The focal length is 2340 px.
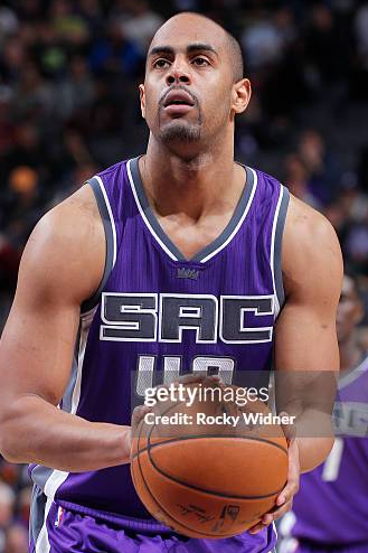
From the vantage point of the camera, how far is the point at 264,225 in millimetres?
7344

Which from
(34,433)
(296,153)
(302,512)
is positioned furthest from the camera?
(296,153)

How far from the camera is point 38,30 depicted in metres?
29.6

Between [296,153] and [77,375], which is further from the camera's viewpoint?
[296,153]

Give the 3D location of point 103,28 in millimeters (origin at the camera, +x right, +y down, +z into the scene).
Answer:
(-1029, -3164, 29916)

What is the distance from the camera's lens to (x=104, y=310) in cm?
711

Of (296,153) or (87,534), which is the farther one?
(296,153)

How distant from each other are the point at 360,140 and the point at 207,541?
2131cm

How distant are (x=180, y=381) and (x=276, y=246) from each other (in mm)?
1359

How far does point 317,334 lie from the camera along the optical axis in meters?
7.31

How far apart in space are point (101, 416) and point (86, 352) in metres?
0.21

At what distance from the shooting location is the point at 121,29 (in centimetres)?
2919

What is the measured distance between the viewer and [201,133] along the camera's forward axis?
7.21m

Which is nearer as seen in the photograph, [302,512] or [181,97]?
[181,97]

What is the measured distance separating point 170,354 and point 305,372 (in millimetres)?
430

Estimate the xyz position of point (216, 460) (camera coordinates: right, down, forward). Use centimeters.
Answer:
(8, 47, 600)

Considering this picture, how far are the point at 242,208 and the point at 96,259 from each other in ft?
1.94

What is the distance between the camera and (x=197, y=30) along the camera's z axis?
7.36m

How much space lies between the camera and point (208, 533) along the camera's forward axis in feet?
20.4

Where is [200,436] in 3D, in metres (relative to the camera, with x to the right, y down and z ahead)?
(0.04, 0.41, 6.01)

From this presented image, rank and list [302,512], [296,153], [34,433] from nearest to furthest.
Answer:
[34,433], [302,512], [296,153]

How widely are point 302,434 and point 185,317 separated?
0.53 m

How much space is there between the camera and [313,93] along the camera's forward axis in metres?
28.6
